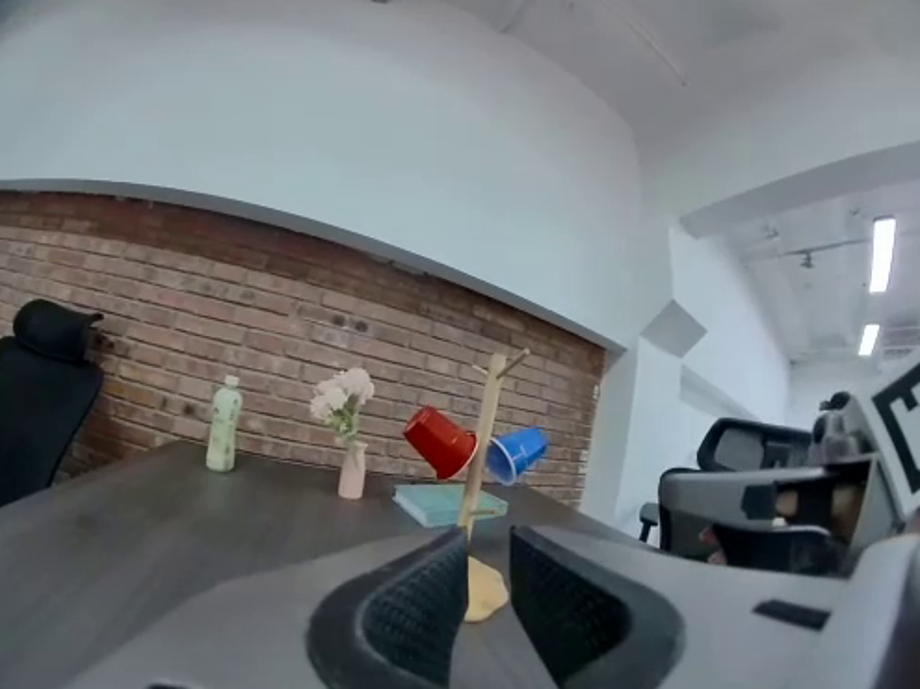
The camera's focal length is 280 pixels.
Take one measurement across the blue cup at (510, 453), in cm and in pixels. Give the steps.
Physical span ~ 9.1 cm
Edge pixels: (492, 470), (537, 429)
Span in pixels = sqrt((537 - 492)**2 + (470 - 429)**2) = 61 px
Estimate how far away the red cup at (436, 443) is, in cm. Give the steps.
Physical span ~ 8.7 cm
Edge pixels: (407, 424), (467, 464)
Span in pixels = sqrt((467 - 407)**2 + (464 - 424)**2) = 72 px
Depth = focal length * physical span / span in pixels = 280 * 8.7 / 72 = 33.8 cm
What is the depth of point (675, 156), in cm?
117.1
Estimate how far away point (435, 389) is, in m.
0.93
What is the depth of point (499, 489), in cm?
95.5
